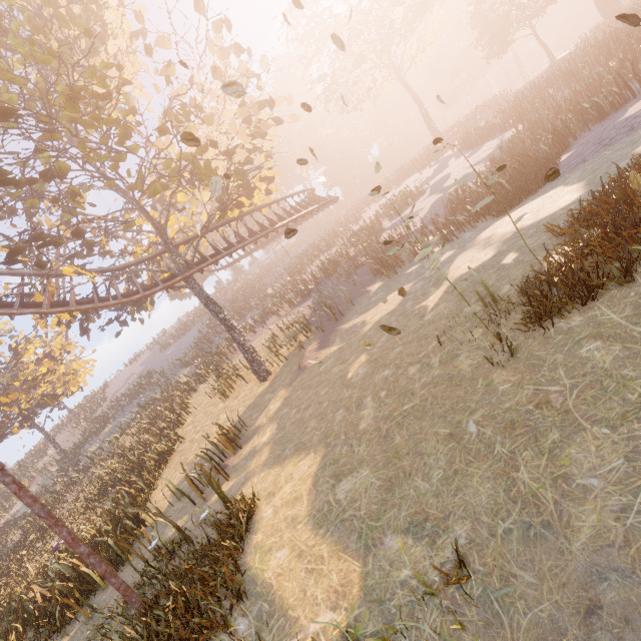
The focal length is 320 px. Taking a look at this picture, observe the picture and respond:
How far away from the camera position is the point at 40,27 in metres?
11.6

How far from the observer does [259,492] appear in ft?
23.0

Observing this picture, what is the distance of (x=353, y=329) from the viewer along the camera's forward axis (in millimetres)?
13641

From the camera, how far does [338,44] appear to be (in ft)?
20.5

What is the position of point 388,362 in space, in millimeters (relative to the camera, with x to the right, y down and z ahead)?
(1662, 1022, 7879)

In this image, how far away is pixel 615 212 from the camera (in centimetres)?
536

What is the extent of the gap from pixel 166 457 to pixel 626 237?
18952 mm

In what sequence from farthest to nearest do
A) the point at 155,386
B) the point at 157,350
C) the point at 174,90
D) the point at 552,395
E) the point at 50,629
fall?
the point at 157,350 → the point at 155,386 → the point at 174,90 → the point at 50,629 → the point at 552,395

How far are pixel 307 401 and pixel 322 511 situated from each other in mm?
5096

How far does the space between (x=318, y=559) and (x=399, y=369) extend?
395 centimetres

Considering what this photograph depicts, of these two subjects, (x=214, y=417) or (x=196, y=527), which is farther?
(x=214, y=417)

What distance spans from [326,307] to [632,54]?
2044cm

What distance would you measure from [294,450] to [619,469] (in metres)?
6.09

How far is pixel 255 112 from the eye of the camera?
478 inches

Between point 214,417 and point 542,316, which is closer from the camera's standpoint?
point 542,316

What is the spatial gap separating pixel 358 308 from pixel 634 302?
12.0m

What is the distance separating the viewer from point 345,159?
72.9 metres

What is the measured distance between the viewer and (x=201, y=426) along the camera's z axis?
17250mm

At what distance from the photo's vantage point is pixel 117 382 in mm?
53781

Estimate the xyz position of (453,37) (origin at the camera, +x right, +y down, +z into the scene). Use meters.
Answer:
(21.91, -46.71, 52.91)

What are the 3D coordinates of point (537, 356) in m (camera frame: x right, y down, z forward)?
(2.99, 0.49, 4.41)

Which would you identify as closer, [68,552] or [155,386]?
[68,552]

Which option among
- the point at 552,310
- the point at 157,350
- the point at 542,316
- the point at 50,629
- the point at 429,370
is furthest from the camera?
the point at 157,350
